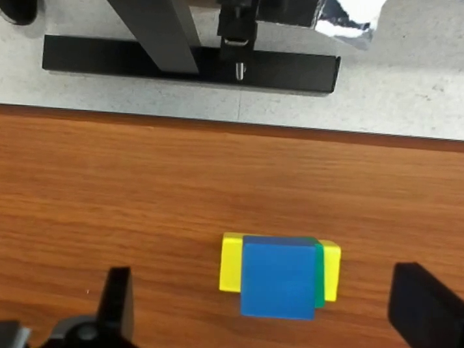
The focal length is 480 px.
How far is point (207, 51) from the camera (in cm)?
97.7
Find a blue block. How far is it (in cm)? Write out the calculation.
Location: (279, 257)
Endpoints: (241, 276), (315, 278)
Size in the image = sqrt((315 - 241)^2 + (278 - 276)^2) = 74 px
True size ≈ 3.1 cm
Depth = focal length * true size / size in the image = 480 * 3.1 / 74 = 20.1 cm
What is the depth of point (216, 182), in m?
0.274
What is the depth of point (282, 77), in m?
0.965
